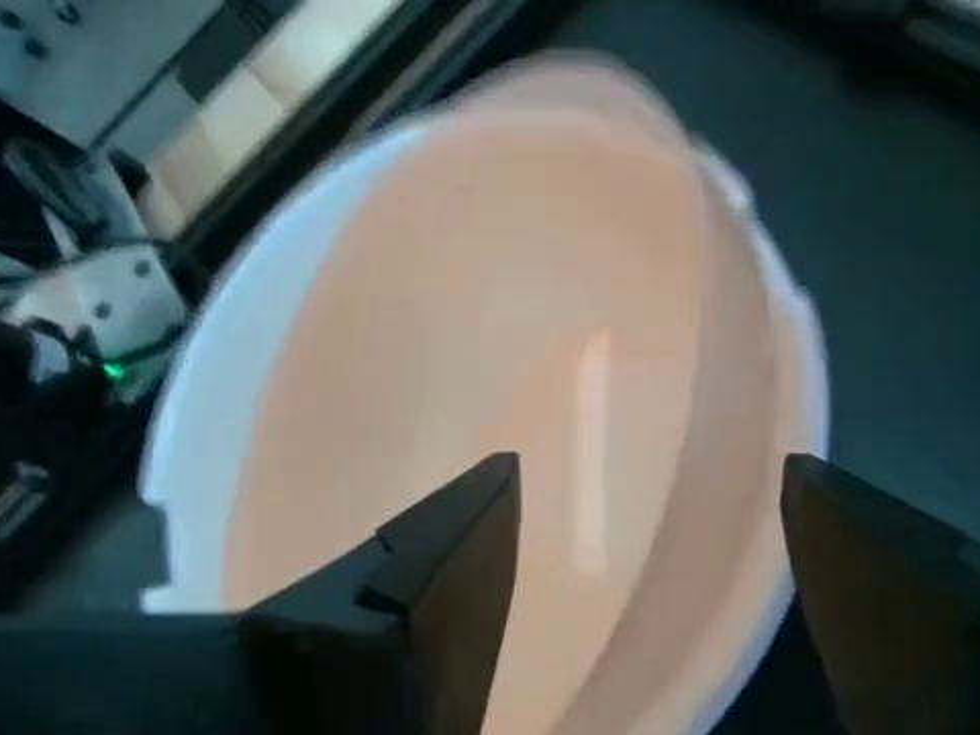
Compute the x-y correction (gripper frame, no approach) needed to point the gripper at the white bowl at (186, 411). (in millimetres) 124 mm to the left and 21 mm down.
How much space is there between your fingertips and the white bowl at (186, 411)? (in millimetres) 147 mm.
